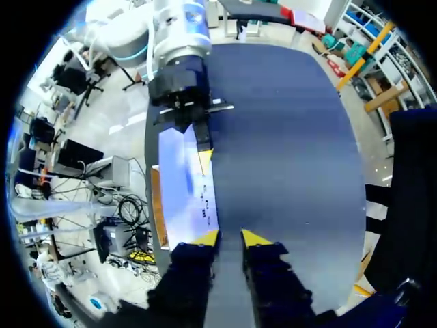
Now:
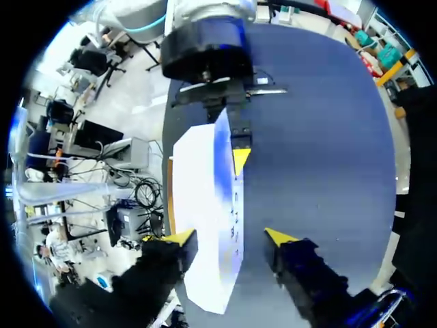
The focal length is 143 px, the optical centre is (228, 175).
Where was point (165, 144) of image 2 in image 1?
[148, 159]
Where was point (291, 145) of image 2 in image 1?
[247, 148]
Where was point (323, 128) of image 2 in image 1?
[275, 130]
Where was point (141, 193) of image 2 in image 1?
[125, 210]
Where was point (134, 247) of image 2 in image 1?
[123, 265]
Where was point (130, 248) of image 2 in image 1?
[119, 266]
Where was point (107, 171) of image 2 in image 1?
[91, 190]
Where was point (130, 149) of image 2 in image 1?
[112, 168]
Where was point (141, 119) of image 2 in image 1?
[119, 138]
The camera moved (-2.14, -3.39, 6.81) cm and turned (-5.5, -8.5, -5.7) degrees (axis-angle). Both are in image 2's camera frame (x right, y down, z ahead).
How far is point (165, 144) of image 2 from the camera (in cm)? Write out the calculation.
Match in image 1: (148, 159)
Lens distortion: too large to triangulate
Estimated depth ≈ 31.3 cm
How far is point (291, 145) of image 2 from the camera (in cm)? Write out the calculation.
Match in image 1: (247, 148)
Lens distortion: too large to triangulate
Estimated depth ≈ 26.9 cm
